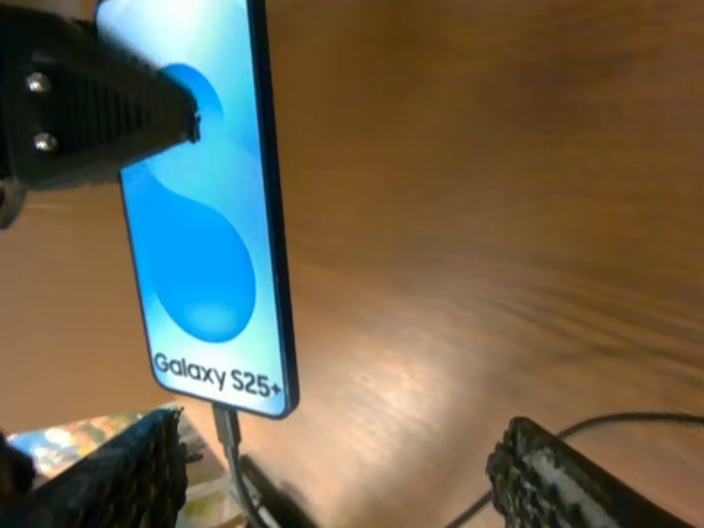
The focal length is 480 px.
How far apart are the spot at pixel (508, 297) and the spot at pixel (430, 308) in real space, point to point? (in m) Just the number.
0.072
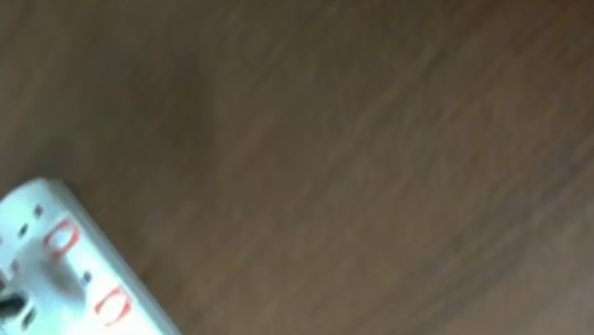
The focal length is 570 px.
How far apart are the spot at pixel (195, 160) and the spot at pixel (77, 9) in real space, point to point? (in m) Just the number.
0.135
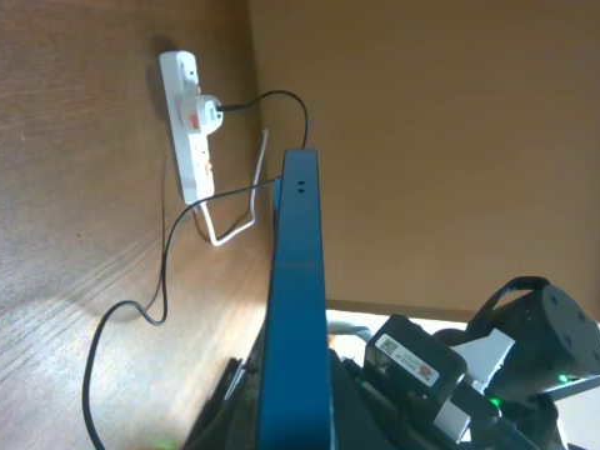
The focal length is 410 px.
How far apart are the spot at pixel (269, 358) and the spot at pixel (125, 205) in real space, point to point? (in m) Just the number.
0.432
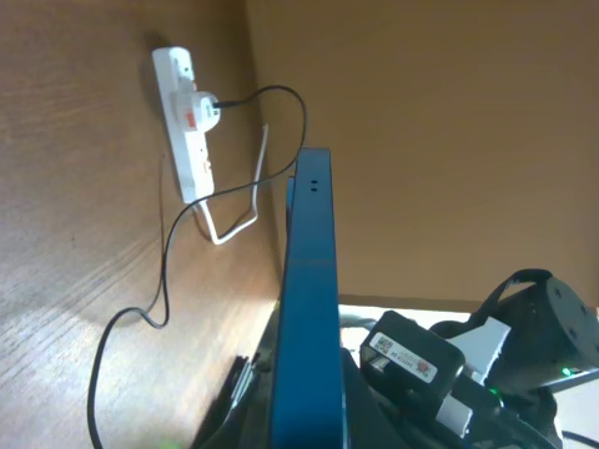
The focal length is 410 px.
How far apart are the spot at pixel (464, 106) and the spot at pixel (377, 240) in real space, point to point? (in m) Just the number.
0.356
